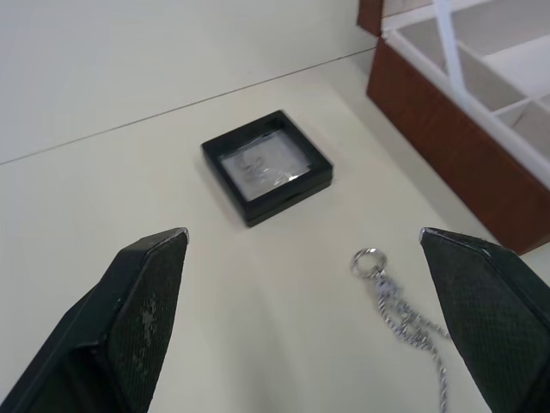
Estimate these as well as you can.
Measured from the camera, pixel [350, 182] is 23.1 centimeters away.
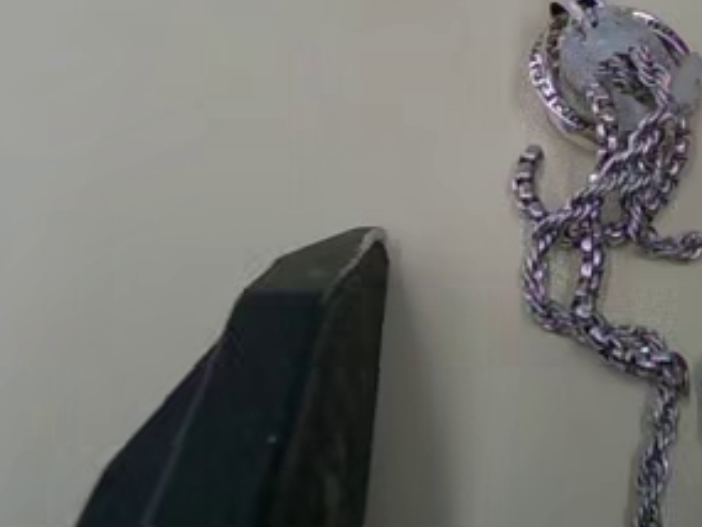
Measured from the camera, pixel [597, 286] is 9.8 centimeters away.
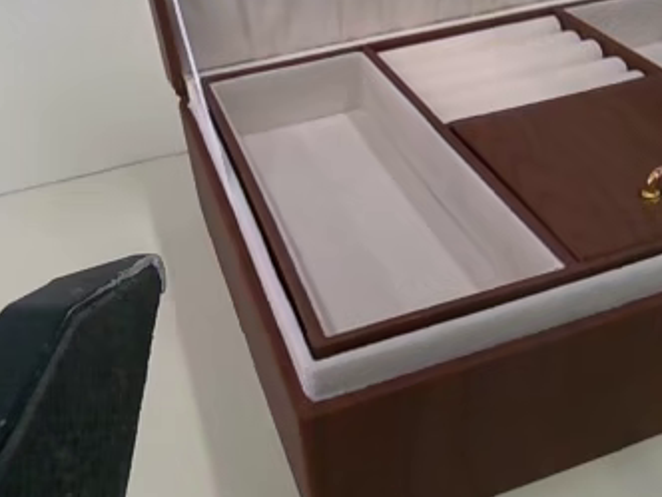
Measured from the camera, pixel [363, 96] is 30.8 centimeters away.
